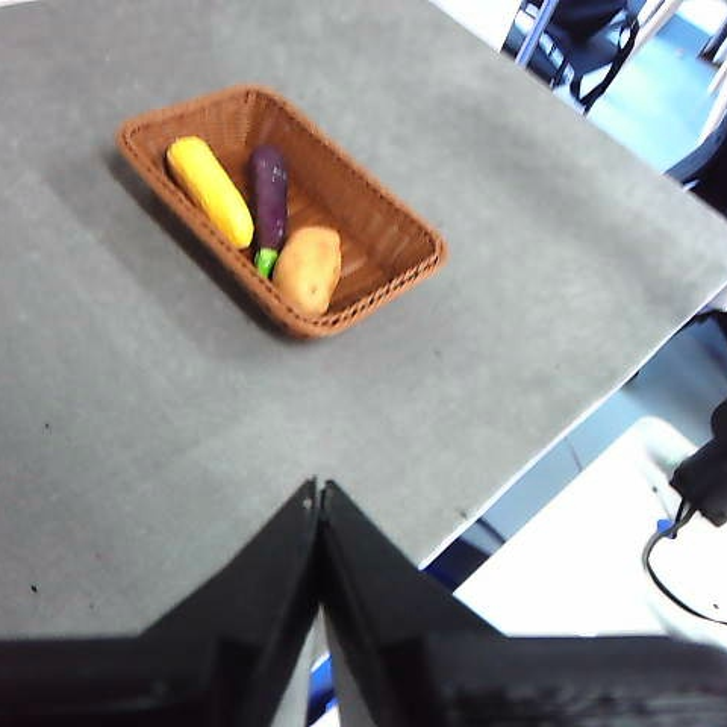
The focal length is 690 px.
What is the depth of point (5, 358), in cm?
53.7
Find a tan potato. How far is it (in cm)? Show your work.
Location: (309, 264)
Opposite edges: (279, 257), (338, 278)
Apparent size = √((338 − 279)² + (278 − 257)²) = 63 px
Actual size ≈ 5.5 cm
Distance = focal length × actual size ÷ apparent size = 690 × 5.5 ÷ 63 = 60.2 cm
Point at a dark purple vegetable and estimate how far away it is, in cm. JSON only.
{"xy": [268, 173], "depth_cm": 68.1}
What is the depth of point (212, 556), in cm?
48.7
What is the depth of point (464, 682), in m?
0.052
